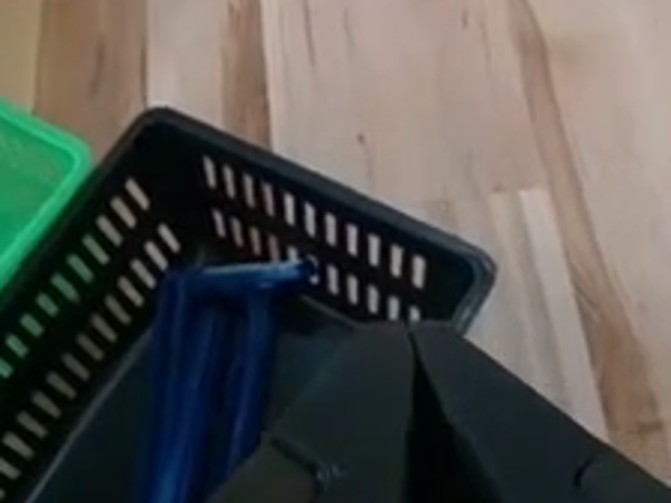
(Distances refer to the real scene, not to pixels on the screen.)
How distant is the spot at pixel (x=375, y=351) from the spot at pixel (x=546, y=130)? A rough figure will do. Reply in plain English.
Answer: Between the spot at pixel (x=546, y=130) and the spot at pixel (x=375, y=351), the distance is 10 in.
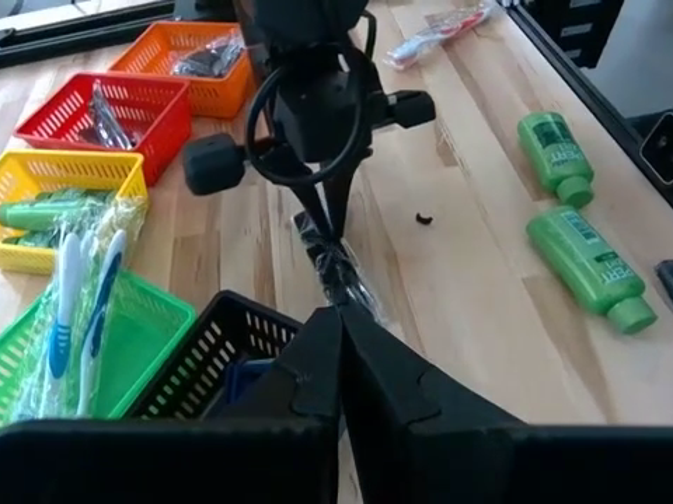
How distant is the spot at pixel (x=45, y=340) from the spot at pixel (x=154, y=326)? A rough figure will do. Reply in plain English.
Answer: Between the spot at pixel (x=154, y=326) and the spot at pixel (x=45, y=340), the distance is 3 in.
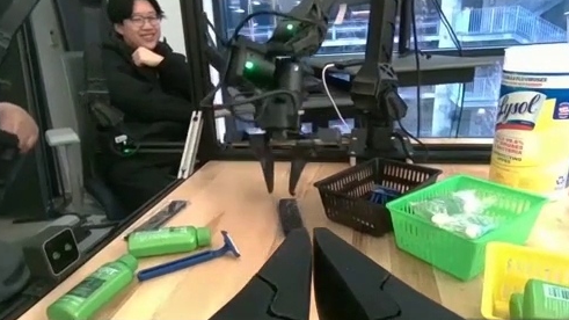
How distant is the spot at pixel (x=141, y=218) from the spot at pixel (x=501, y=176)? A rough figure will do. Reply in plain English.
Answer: Between the spot at pixel (x=501, y=176) and the spot at pixel (x=141, y=218), the distance is 21 in.
